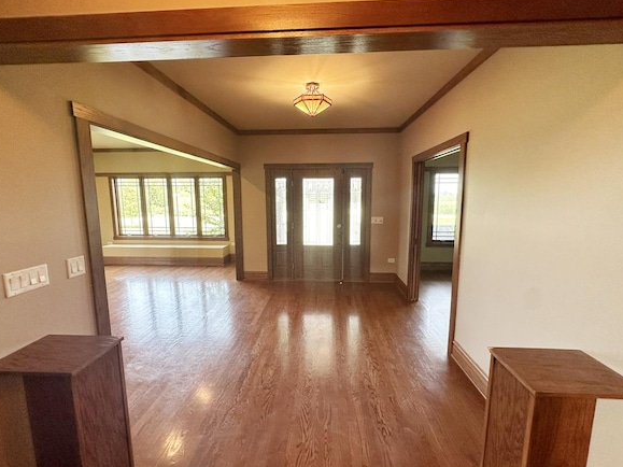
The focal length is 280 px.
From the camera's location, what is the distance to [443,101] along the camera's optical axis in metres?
3.06

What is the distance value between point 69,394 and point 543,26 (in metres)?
2.40

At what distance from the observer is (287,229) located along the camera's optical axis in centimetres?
526

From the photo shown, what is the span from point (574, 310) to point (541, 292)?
0.78 ft

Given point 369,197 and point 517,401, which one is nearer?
point 517,401

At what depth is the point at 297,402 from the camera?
2165mm

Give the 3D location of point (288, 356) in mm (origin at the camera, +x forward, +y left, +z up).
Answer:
(2794, 225, -1221)

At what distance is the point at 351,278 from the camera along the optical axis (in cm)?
532

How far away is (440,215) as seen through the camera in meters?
6.23

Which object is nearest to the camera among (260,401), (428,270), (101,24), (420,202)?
(101,24)

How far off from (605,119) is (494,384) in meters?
1.31

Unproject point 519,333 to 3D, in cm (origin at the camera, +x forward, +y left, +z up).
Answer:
(186, -136, -65)

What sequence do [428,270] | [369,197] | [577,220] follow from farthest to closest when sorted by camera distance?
[428,270] > [369,197] > [577,220]

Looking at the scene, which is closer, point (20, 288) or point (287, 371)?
point (20, 288)

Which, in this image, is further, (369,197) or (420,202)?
(369,197)

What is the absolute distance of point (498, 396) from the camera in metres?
1.36

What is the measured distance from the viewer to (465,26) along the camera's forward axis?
1.03 metres

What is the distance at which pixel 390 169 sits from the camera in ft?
16.4

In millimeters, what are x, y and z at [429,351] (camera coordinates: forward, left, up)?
(2924, -1222, -1221)

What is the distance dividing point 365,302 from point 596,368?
122 inches

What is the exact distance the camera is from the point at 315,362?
8.87ft

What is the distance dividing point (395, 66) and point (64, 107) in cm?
247

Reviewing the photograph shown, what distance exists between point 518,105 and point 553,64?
0.32 m
